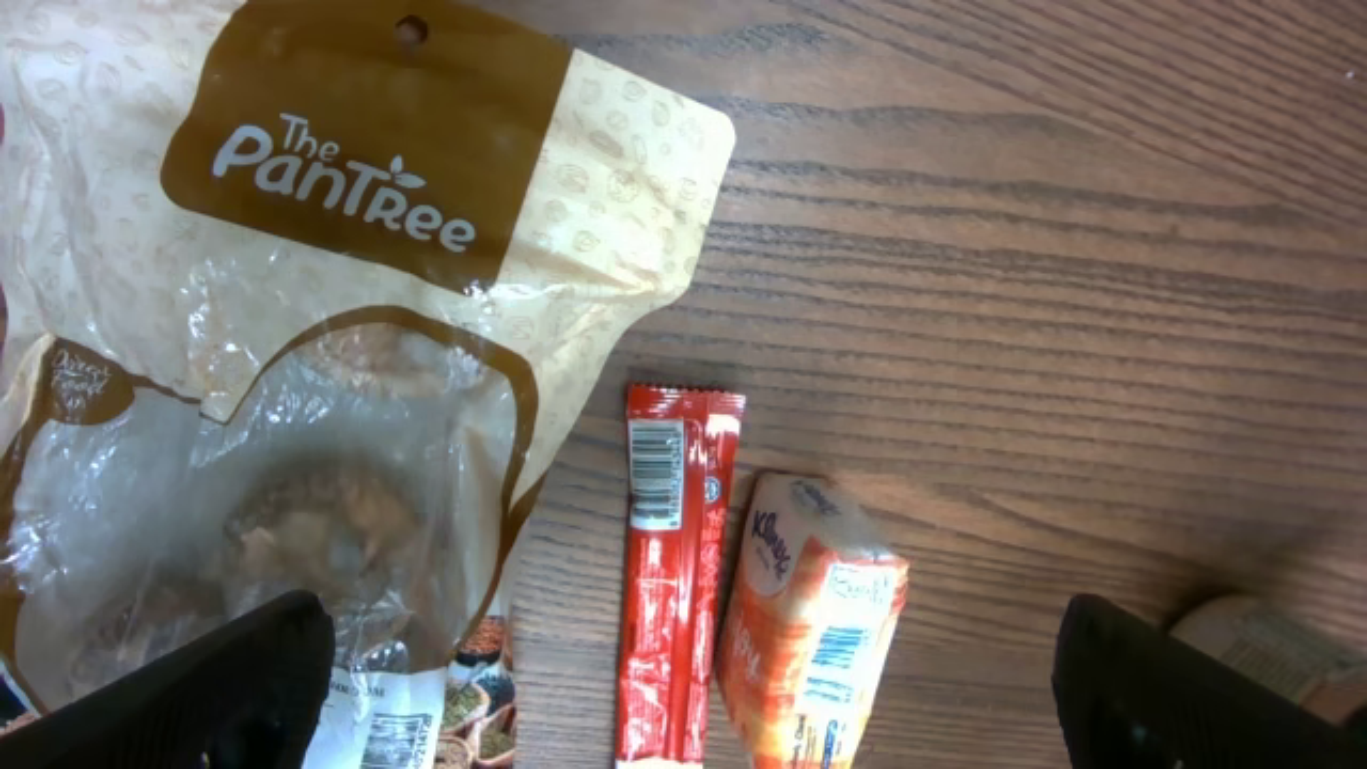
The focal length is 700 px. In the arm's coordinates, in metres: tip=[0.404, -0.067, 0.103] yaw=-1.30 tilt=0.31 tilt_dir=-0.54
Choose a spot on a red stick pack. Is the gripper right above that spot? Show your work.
Red stick pack: pixel (680, 419)
Spot straight below the gripper: (594, 413)
Error right in the picture ~ 0.023 m
Error up in the picture ~ -0.001 m
Picture right, in the arm's axes = (cos(yaw), sin(yaw)) = (cos(-1.30), sin(-1.30)) = (0.267, -0.964)
Picture up, in the arm's axes = (-sin(yaw), cos(yaw)) = (0.964, 0.267)
Move = error right * picture right + error up * picture up = 0.023 * (0.267, -0.964) + (-0.001) * (0.964, 0.267) = (0.005, -0.022) m
New position = tip + move = (0.404, -0.067) + (0.005, -0.022) = (0.409, -0.089) m
Length of the move = sqrt(0.005**2 + (-0.022)**2) = 0.023 m
Lined up (within 0.02 m)? 0.023 >= 0.02, so no
